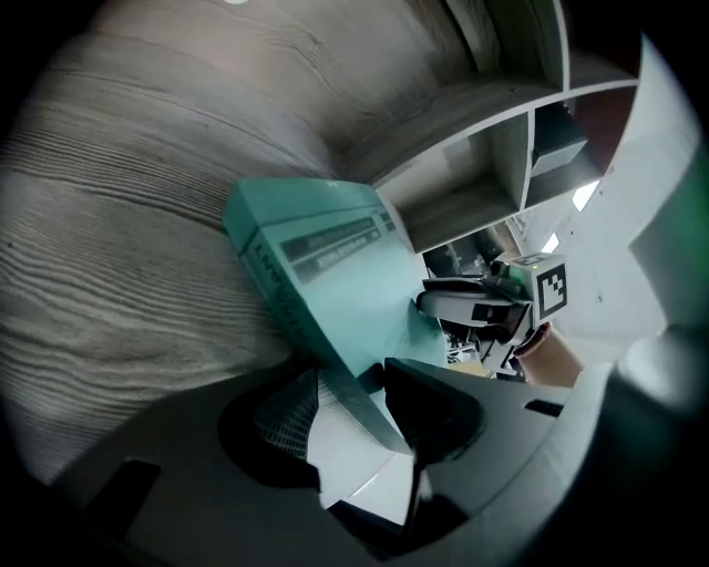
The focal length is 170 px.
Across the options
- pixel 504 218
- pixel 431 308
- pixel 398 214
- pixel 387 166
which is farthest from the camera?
pixel 398 214

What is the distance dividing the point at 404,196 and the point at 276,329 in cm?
41.7

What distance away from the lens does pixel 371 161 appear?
0.20 m

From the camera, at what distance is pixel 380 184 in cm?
21.9

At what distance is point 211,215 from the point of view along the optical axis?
8.6cm

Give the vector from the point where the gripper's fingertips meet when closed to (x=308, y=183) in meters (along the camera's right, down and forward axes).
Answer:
(-0.042, -0.128, 0.004)

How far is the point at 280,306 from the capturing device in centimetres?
9.4

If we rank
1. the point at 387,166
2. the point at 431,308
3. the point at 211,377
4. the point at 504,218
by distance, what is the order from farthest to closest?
the point at 504,218 → the point at 387,166 → the point at 431,308 → the point at 211,377

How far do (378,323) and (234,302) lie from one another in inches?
3.76

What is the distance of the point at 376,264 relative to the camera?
14.4 centimetres

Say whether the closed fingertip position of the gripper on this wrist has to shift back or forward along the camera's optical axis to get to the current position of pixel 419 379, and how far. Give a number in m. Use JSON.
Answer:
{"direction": "back", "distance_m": 0.047}

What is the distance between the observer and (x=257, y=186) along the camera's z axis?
0.08 metres

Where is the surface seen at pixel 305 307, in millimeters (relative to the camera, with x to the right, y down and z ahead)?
(-24, 13, 82)

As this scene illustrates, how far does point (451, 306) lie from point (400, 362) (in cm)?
11.1

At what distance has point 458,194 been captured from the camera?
0.36 meters

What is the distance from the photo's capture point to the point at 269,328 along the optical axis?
0.10 metres

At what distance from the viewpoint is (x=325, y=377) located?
0.372 feet

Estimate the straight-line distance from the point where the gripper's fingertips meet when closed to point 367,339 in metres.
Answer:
0.01

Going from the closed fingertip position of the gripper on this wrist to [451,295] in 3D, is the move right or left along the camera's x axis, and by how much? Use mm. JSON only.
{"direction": "right", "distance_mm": 96}

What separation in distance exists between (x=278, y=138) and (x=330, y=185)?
0.362 feet

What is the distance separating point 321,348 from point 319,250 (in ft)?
0.21

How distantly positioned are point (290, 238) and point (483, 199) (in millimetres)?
444

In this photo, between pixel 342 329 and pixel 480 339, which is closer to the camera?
pixel 342 329

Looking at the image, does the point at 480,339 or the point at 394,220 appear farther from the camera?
the point at 394,220

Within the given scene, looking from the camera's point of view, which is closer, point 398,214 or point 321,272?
point 321,272

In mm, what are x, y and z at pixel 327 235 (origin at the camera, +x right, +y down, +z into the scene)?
(-19, -35, 122)

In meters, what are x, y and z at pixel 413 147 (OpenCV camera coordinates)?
(0.074, -0.165, 0.167)
